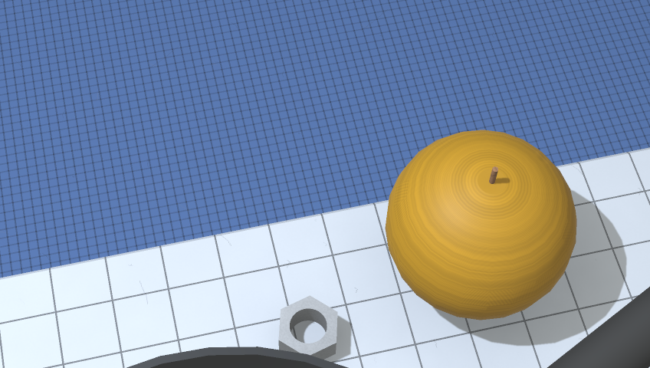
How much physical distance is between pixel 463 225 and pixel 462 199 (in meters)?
0.011

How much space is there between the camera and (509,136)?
1.799 ft

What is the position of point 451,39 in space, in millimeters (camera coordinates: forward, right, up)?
(1591, 160, 183)

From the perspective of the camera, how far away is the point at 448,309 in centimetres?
54.2

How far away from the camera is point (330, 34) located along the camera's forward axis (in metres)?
1.591

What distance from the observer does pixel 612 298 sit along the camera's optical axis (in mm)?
582

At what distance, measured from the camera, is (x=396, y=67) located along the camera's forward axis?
1.568 metres

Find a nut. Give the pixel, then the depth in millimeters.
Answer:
[312, 313], 567 millimeters

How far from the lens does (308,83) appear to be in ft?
5.098

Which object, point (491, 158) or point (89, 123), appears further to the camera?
point (89, 123)

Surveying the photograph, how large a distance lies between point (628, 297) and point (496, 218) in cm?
10.4

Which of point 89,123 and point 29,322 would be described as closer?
point 29,322

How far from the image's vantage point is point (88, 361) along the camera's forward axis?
0.563 meters

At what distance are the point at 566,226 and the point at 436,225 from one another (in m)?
0.057

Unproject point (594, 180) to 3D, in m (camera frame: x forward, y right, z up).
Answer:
(0.613, 0.132, 0.002)

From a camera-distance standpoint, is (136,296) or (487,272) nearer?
(487,272)

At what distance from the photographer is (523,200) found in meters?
0.521

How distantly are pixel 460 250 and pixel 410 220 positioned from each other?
0.026 m
